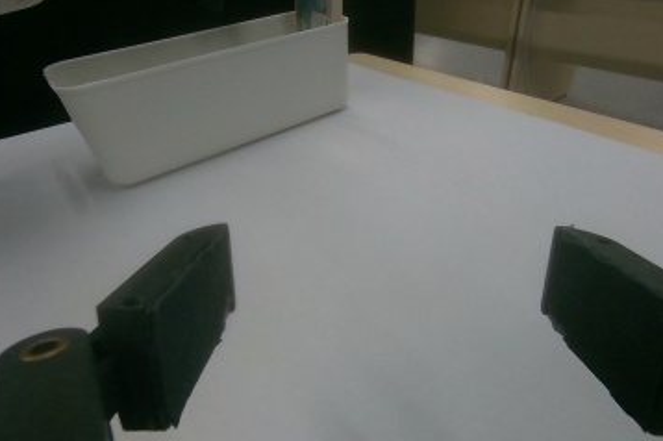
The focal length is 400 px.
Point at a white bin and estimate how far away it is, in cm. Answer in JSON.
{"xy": [173, 99], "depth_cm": 34.3}
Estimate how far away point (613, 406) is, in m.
0.181
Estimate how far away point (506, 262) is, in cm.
25.8
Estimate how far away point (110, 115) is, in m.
0.321
